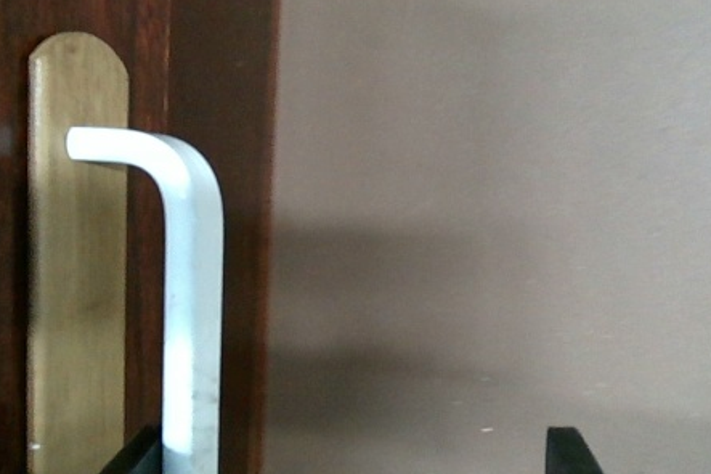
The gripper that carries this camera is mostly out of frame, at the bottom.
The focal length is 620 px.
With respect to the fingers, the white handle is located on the left.
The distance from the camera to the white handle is 13.1 cm.
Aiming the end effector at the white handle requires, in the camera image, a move up.
